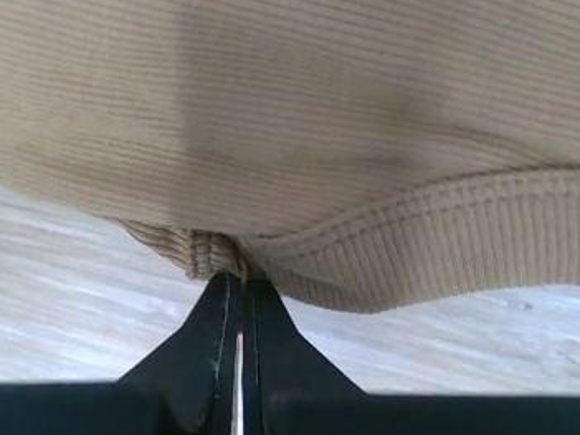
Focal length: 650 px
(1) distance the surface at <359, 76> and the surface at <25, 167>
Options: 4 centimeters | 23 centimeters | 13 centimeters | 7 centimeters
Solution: 7 centimeters
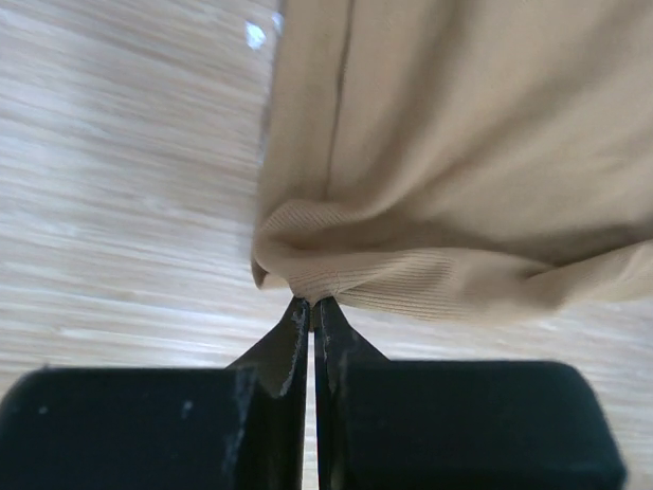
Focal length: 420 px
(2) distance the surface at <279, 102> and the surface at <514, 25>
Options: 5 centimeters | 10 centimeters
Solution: 10 centimeters
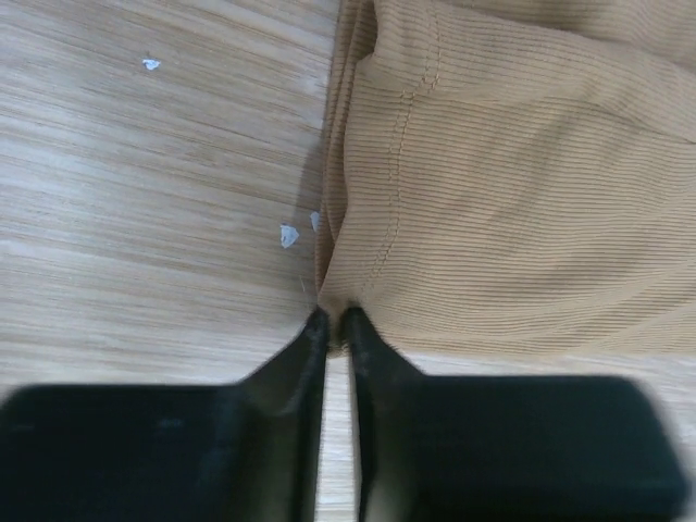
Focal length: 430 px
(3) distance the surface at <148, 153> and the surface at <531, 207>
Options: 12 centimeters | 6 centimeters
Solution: 12 centimeters
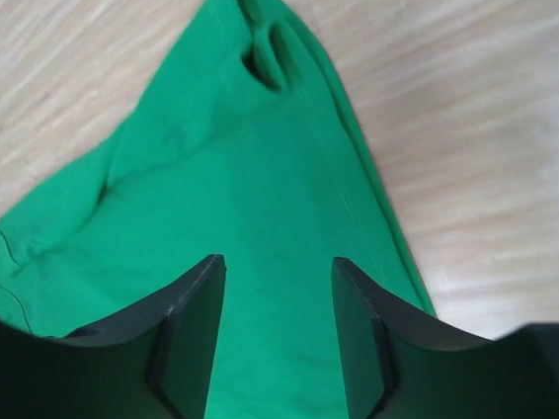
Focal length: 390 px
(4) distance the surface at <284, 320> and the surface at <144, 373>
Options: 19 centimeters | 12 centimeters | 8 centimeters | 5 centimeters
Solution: 19 centimeters
